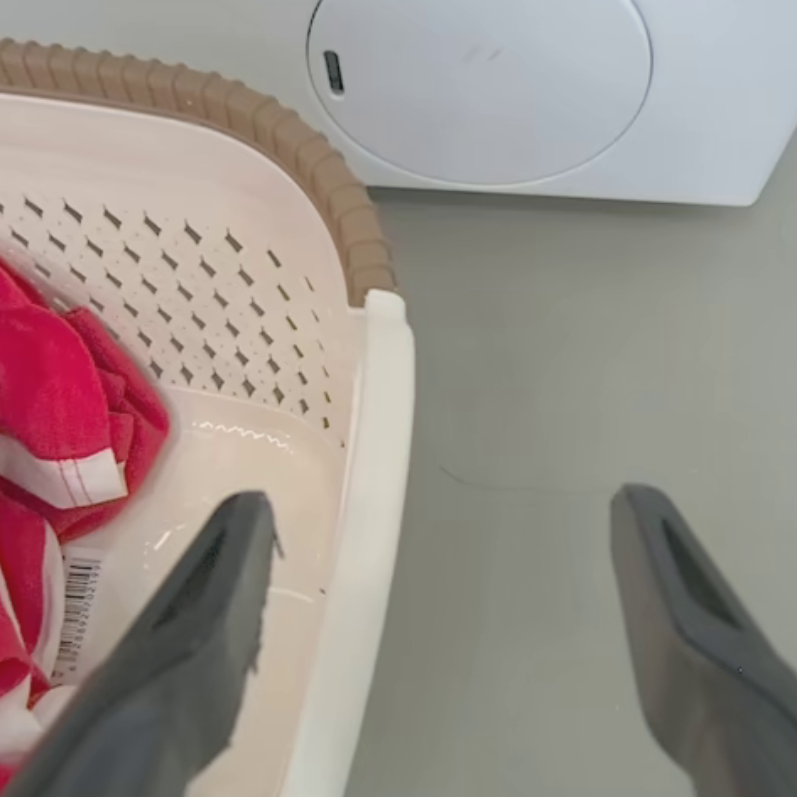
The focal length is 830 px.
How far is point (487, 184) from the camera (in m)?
0.342
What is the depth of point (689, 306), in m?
0.337
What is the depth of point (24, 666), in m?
0.241
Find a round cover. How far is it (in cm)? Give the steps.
Location: (477, 59)
Edge pixels: (309, 56), (652, 56)
Apparent size = 652 − 309 = 343 px
True size ≈ 11.6 cm
Distance from the camera = focal length × true size / apparent size = 830 × 11.6 / 343 = 28.1 cm
